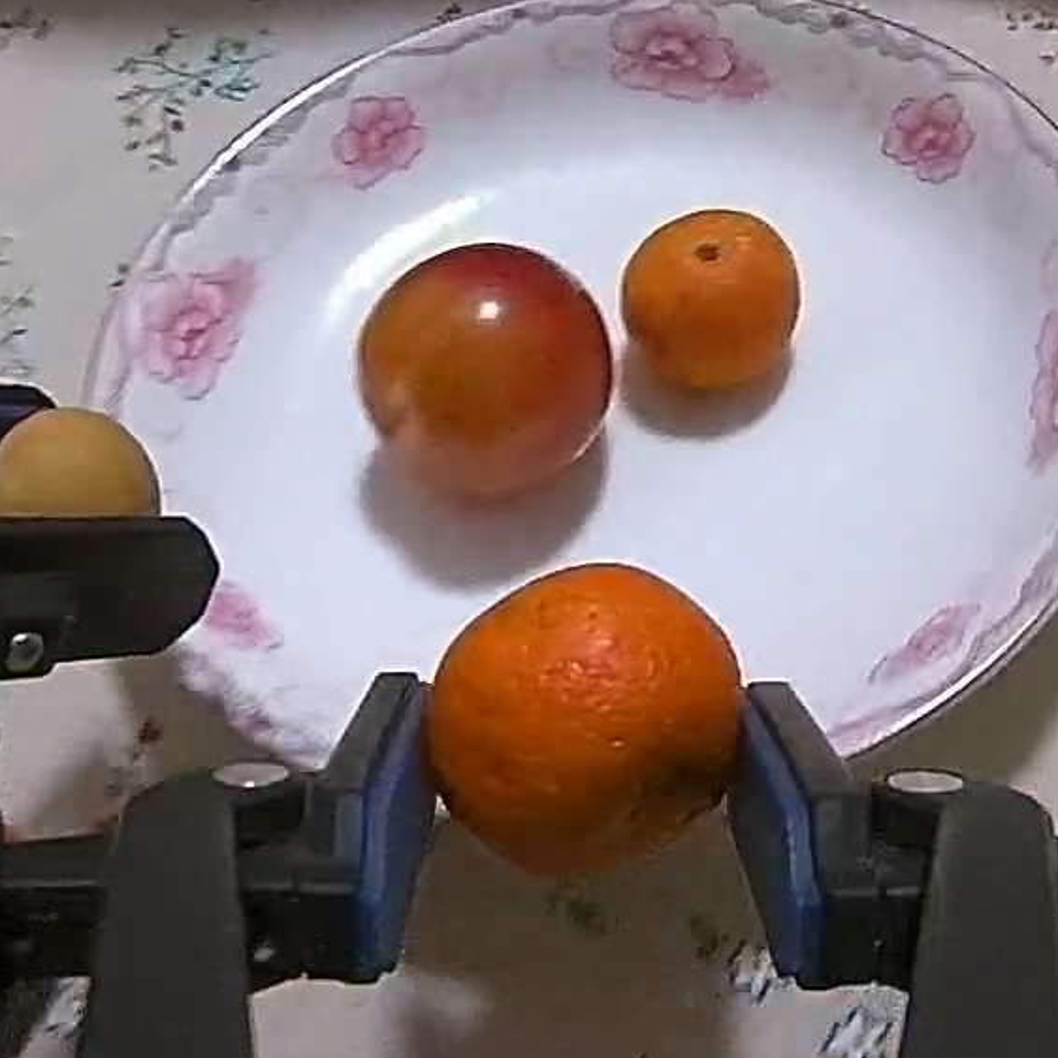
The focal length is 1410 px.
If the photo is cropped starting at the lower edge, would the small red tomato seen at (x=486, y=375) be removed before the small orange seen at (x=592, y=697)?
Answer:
No.
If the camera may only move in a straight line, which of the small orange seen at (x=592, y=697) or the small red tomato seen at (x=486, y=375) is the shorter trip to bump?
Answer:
The small orange.
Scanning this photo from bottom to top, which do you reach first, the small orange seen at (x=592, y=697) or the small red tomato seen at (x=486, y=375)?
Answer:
The small orange.
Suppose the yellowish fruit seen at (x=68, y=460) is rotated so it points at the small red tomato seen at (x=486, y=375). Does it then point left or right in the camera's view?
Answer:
Right.
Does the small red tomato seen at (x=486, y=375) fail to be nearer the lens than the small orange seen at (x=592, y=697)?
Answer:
Yes.
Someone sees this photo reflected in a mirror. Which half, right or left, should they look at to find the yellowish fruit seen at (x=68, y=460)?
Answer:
Right.
